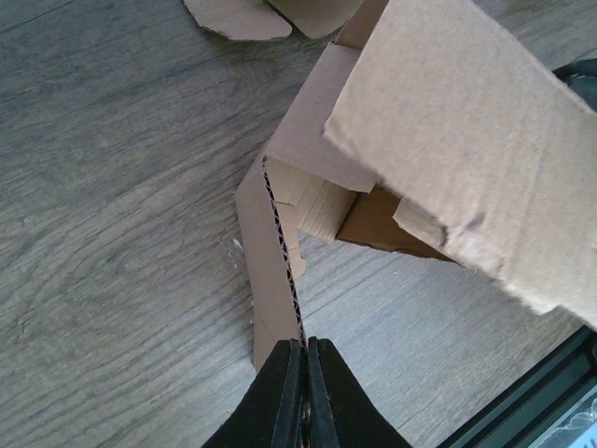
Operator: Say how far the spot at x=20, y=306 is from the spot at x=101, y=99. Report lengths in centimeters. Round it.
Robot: Approximately 16 cm.
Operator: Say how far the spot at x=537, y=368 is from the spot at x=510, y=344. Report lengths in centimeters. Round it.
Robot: Approximately 4 cm.
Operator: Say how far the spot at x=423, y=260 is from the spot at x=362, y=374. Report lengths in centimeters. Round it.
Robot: Approximately 12 cm.
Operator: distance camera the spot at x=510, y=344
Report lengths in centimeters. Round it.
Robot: Approximately 36 cm.
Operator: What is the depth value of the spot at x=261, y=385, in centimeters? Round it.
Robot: Approximately 7 cm.
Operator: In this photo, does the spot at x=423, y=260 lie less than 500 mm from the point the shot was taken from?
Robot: Yes.
